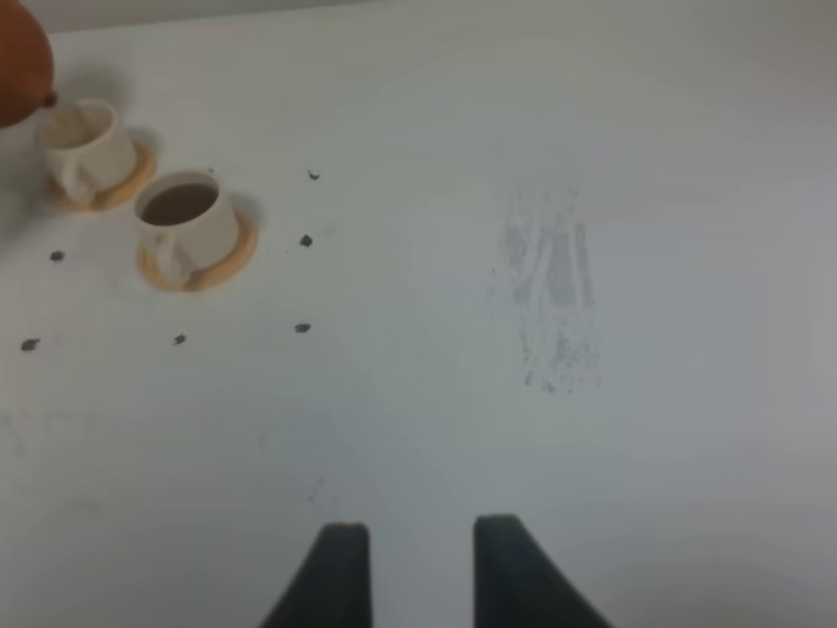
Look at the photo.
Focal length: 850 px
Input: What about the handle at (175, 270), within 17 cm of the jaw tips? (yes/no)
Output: no
